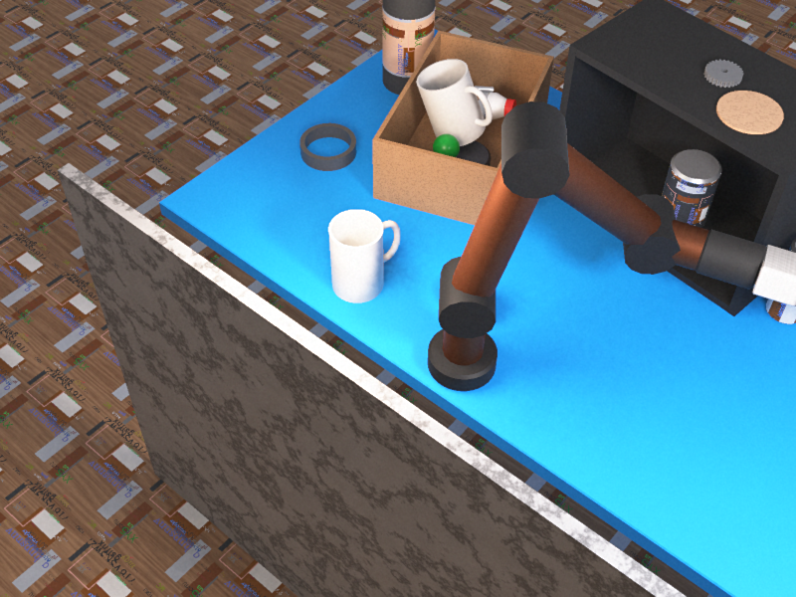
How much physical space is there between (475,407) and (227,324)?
1.137ft

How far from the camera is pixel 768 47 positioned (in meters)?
3.011

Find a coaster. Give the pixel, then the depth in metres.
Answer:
(749, 112), 1.354 metres

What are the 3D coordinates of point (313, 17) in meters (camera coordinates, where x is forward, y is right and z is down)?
(3.093, -0.250, -0.835)

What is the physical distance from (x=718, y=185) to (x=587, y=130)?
0.742 feet

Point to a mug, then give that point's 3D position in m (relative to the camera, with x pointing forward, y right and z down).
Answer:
(359, 263), at (1.443, -0.053, -0.049)

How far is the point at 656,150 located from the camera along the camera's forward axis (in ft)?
5.568

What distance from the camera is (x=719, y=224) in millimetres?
1599

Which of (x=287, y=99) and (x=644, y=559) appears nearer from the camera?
(x=644, y=559)

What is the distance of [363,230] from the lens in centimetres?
149.5

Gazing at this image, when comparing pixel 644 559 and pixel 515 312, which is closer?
pixel 515 312

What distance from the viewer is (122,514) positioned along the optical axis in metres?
2.004

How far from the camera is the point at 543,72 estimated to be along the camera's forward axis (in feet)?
5.483

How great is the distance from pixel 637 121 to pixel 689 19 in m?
0.229

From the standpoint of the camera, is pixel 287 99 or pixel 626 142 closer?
pixel 626 142

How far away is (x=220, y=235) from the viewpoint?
5.230 ft

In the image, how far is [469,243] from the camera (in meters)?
1.246

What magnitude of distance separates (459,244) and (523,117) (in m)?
0.479

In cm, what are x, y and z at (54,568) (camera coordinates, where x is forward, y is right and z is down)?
(193.0, -63.8, 50.1)
